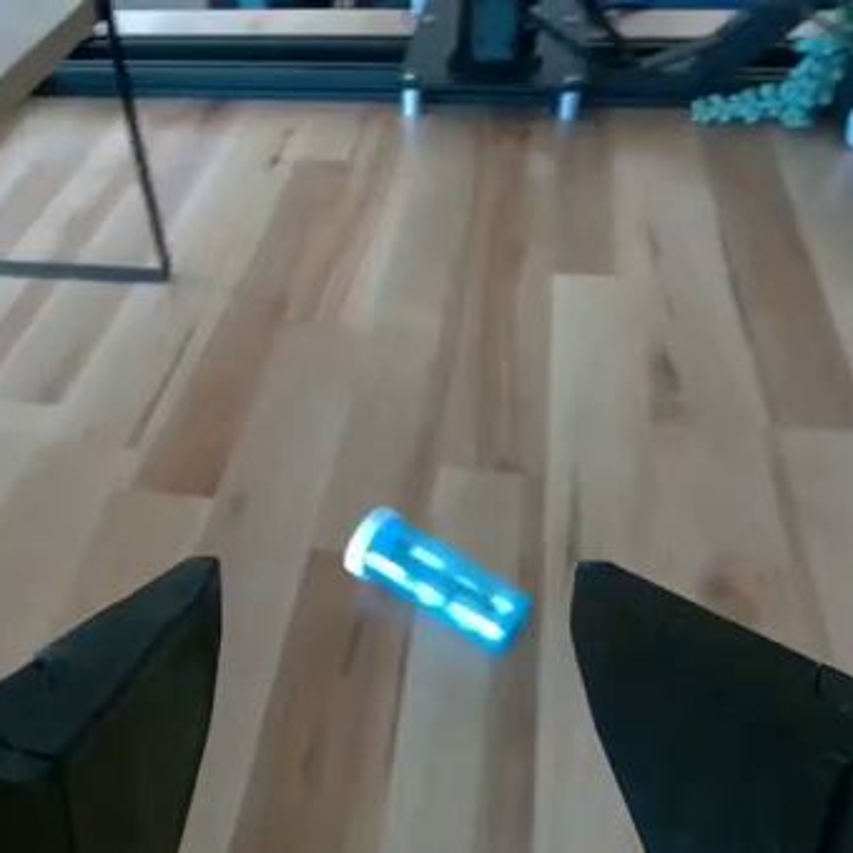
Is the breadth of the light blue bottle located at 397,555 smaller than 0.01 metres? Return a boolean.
false
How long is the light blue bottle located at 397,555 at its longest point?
~0.063 metres
